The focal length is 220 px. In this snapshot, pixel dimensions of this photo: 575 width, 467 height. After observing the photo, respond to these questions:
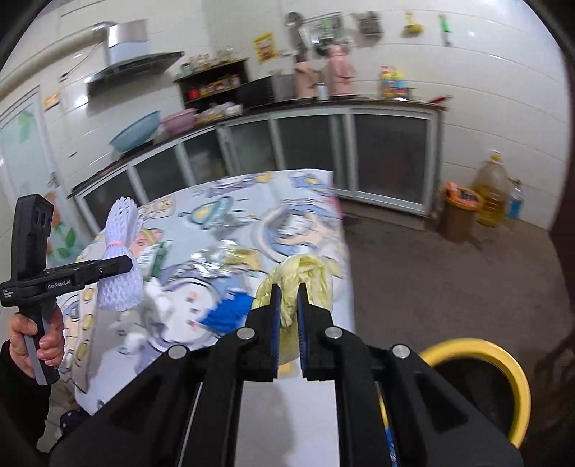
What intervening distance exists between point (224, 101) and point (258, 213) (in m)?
2.294

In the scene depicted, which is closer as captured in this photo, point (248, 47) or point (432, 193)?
point (432, 193)

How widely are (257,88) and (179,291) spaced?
5.834 ft

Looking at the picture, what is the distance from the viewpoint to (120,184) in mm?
1300

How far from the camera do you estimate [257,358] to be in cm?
6.8

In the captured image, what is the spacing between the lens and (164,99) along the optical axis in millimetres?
1768

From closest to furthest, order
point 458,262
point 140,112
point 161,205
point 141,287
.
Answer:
point 141,287 < point 161,205 < point 458,262 < point 140,112

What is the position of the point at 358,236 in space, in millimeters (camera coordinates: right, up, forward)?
(413, -20, 1252)

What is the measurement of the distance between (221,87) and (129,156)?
1326 mm

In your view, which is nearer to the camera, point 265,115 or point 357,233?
point 357,233

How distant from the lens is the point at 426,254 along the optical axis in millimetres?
1017

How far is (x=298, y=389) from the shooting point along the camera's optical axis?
0.203m

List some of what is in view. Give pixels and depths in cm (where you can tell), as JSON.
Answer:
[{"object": "blue scrap", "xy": [230, 313], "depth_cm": 28.4}, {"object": "yellow-rimmed bin", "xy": [503, 363]}, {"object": "yellow leaf scrap", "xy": [298, 280], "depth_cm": 12.2}]

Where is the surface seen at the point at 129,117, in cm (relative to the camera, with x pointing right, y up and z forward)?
(-158.3, 116.2, 155.0)

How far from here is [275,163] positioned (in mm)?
1645

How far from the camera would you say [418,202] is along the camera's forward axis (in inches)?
43.54

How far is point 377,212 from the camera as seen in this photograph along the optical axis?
1.323 meters

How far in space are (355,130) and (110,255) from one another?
1242mm
